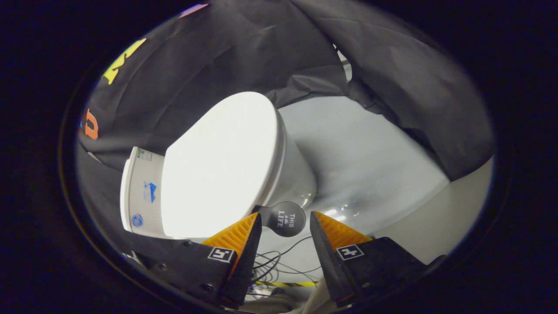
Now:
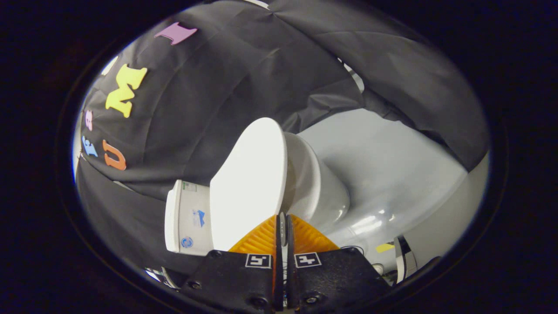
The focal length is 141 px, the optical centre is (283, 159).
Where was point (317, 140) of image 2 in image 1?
[291, 121]
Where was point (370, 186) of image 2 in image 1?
[339, 176]
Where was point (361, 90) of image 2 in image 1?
[348, 79]
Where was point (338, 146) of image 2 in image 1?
[310, 130]
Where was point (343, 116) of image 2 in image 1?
[322, 101]
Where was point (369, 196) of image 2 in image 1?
[338, 189]
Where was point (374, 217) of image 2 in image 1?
[336, 210]
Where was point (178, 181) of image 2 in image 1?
[134, 148]
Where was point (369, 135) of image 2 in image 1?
[346, 123]
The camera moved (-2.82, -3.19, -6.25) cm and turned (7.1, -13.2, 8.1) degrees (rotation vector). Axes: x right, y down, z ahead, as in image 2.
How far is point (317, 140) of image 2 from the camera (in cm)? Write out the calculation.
Same point in image 1: (291, 121)
Lens distortion: too large to triangulate
Estimated depth ≈ 82.0 cm
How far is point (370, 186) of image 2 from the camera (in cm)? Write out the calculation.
Same point in image 1: (339, 176)
Lens distortion: too large to triangulate
Estimated depth ≈ 47.6 cm
